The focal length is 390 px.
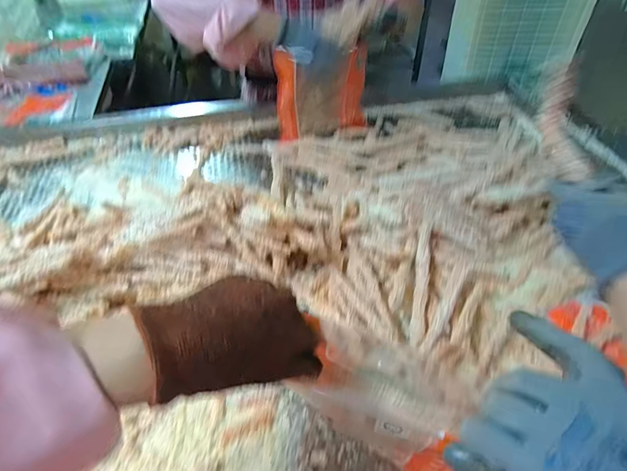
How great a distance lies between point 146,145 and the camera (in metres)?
0.979

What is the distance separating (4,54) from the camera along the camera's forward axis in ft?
4.948

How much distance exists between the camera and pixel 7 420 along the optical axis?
7.12 inches

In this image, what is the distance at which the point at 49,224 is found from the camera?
702 millimetres

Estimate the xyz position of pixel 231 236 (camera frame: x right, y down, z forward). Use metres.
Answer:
(-0.134, 0.001, 0.636)

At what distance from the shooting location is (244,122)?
103.5 centimetres

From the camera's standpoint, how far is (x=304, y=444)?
0.518 meters

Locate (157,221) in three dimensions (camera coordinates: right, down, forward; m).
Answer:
(-0.248, -0.022, 0.620)

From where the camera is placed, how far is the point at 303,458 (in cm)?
50.7

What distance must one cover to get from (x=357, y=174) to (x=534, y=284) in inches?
16.84

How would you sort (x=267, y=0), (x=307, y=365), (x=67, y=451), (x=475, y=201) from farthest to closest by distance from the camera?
(x=267, y=0)
(x=475, y=201)
(x=307, y=365)
(x=67, y=451)

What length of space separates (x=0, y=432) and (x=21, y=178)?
0.922 m

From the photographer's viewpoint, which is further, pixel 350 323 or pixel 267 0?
pixel 267 0

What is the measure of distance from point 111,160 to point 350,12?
2.112ft

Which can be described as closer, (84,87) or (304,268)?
(304,268)

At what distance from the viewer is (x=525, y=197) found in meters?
0.704

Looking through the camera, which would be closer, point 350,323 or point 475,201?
point 350,323

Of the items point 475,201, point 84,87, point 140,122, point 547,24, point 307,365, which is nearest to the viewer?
point 307,365

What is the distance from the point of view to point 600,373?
0.710 feet

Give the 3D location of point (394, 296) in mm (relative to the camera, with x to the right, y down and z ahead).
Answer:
(127, 97, 615)

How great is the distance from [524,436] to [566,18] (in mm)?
2636

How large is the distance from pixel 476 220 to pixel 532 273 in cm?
13.7

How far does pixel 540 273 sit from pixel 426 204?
0.240 metres
